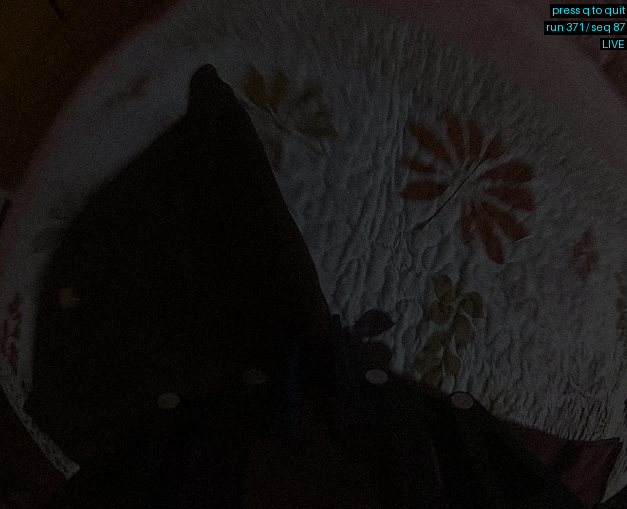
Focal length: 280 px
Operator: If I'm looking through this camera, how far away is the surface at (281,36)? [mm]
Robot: 253 mm.
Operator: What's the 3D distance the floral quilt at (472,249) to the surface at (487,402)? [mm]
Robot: 143 mm.
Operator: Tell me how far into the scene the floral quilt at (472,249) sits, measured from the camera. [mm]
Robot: 216 mm.
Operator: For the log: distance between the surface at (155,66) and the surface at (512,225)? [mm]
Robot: 444 mm.
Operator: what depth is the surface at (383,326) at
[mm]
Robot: 200 mm.
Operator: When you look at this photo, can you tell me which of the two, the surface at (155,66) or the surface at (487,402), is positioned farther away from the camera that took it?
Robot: The surface at (155,66).
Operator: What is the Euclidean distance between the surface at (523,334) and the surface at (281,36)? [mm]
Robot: 415 mm.
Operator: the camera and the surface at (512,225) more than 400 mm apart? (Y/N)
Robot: N.
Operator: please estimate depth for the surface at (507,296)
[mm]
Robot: 211 mm.
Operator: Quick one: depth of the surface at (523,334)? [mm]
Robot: 205 mm.
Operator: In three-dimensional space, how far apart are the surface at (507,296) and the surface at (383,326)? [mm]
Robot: 128 mm.
